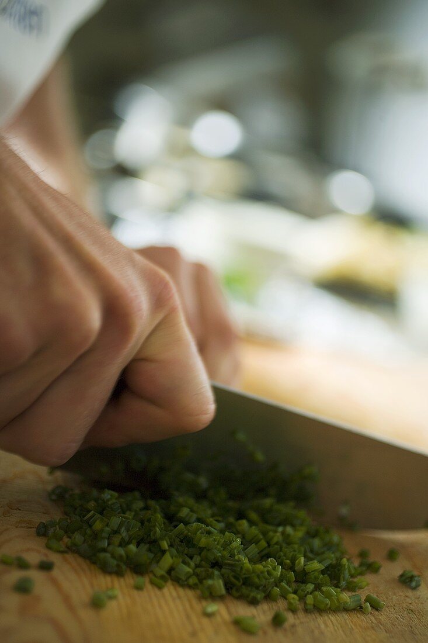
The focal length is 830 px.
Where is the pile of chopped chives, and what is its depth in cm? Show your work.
Pixel: (214, 533)
Edges: (49, 495), (378, 564)
Size in pixels = sqrt((378 - 49)**2 + (564 - 495)**2) = 336 px
Real size ~ 14.5 cm
Depth = focal length * real size / size in pixels = 830 * 14.5 / 336 = 35.8 cm
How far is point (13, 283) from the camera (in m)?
0.301
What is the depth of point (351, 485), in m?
0.442
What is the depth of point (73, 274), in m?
0.311
